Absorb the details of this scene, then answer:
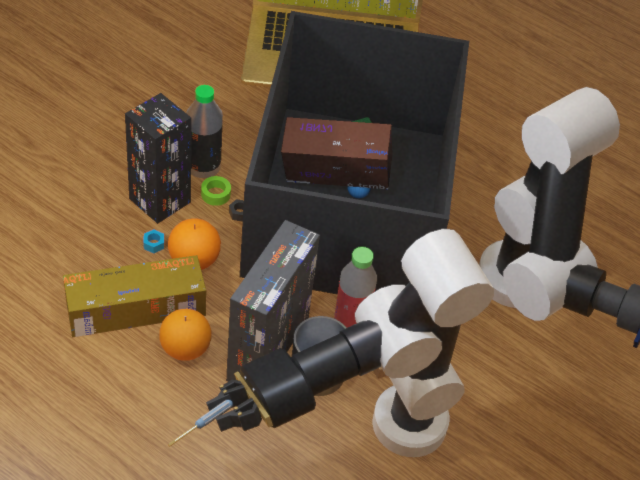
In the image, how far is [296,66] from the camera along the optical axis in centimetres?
208.9

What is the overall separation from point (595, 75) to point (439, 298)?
1.011 metres

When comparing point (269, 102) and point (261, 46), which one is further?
point (261, 46)

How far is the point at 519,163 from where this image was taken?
213.6 cm

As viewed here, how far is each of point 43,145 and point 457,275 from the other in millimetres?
909

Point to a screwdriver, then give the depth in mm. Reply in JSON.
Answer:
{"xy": [207, 418], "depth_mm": 1509}

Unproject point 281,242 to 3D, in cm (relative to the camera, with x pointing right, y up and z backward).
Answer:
(-5.4, -0.4, -170.7)

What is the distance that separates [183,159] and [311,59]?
314 mm

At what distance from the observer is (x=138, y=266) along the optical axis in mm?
1832

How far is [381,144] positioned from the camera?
193.6cm

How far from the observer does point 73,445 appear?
170.2cm

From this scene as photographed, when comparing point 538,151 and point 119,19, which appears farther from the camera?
point 119,19

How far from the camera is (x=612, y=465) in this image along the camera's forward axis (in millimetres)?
1757

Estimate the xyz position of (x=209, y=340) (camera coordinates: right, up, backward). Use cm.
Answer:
(-16.3, -14.9, -178.7)

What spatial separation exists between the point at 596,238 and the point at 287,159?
0.540 m

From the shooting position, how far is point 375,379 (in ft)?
5.963

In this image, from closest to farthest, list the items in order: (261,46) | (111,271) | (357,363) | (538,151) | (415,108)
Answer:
(357,363) → (538,151) → (111,271) → (415,108) → (261,46)

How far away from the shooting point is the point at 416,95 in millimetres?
2097
